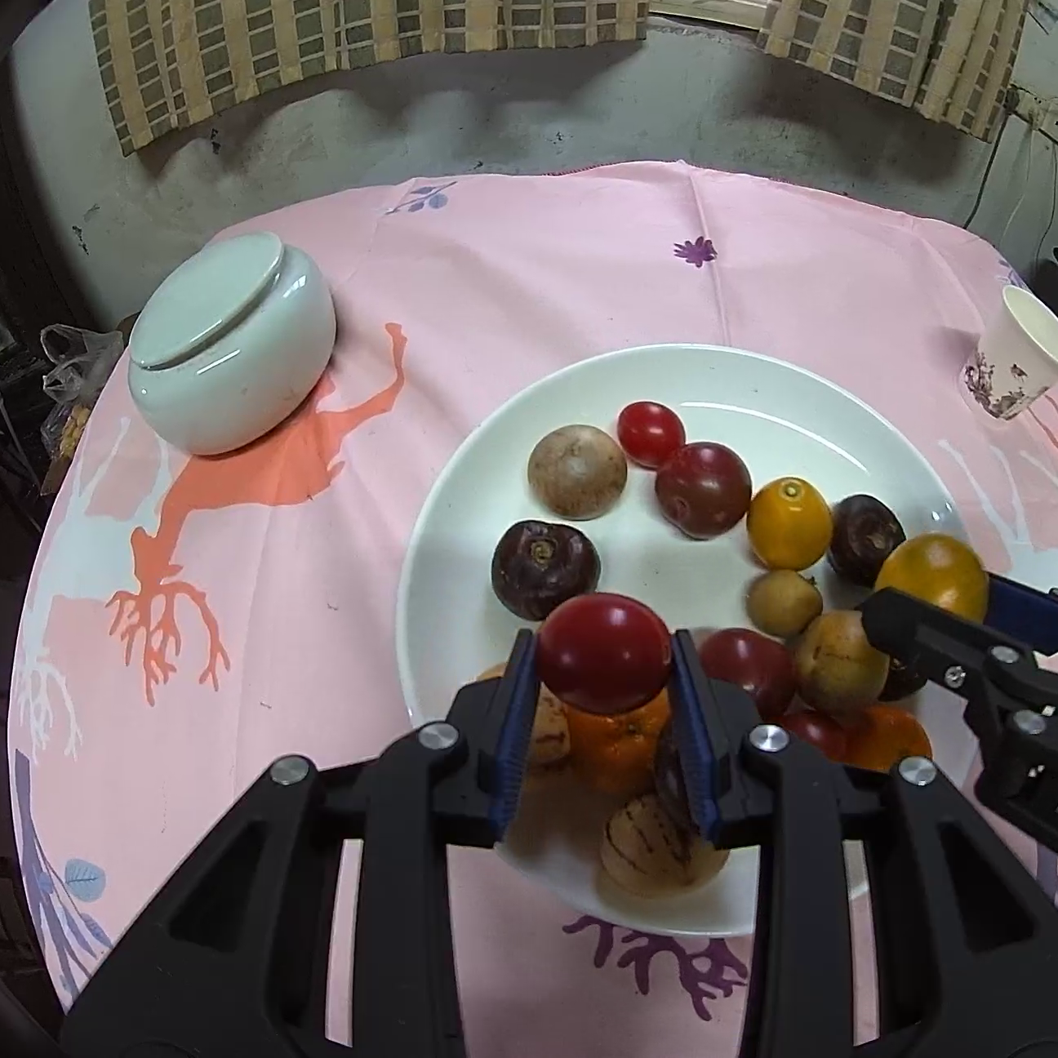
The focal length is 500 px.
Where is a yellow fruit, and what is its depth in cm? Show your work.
Location: (789, 522)
Opposite edges: (789, 477), (789, 569)
Span in pixels = 569 - 477 = 92 px
Actual span ~ 3.7 cm
Depth = focal length * actual span / span in pixels = 500 * 3.7 / 92 = 20.1 cm
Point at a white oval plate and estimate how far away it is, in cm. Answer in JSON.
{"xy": [789, 422], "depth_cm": 24.1}
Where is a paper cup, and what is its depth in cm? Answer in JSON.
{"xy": [1015, 337], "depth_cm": 21.5}
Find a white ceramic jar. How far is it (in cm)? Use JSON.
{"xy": [231, 341], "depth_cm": 18.6}
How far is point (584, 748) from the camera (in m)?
0.145
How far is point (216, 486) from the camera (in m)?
0.221
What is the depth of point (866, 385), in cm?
27.2
